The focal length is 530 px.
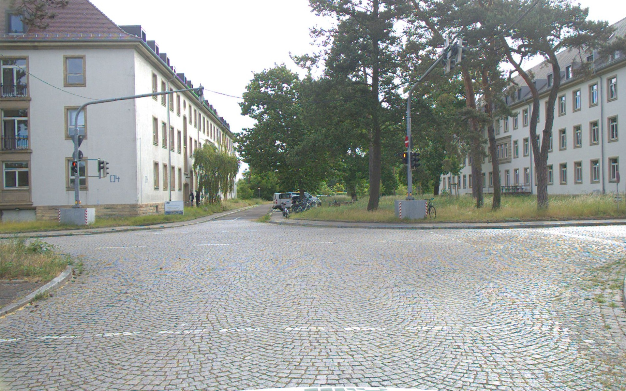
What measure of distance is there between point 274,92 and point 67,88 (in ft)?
54.8

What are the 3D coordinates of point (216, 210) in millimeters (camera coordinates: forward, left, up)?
(50379, 9767, -1654)

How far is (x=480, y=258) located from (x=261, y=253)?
18.5 feet

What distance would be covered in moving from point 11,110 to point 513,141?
56896 mm

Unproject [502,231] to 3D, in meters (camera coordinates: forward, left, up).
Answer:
(19.85, -6.95, -1.39)

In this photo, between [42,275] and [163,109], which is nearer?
[42,275]

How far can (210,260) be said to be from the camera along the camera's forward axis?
12.8 m

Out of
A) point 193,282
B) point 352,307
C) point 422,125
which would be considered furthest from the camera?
point 422,125

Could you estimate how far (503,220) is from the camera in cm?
2517

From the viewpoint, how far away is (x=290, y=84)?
49.5 metres

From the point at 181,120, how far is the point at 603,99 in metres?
40.4

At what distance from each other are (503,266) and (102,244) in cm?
1310

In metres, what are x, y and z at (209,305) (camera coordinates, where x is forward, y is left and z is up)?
(7.45, 1.54, -1.53)

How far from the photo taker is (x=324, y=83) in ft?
101

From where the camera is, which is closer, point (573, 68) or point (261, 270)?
point (261, 270)

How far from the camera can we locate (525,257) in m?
12.6

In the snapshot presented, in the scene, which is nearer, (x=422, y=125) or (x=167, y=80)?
(x=422, y=125)

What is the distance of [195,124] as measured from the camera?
6109 cm

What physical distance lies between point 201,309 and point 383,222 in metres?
20.1

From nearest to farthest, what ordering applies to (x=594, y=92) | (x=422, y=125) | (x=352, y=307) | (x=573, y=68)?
1. (x=352, y=307)
2. (x=573, y=68)
3. (x=422, y=125)
4. (x=594, y=92)

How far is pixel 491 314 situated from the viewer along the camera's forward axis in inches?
262

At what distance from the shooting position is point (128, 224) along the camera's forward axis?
2945 cm

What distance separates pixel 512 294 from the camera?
8024 millimetres
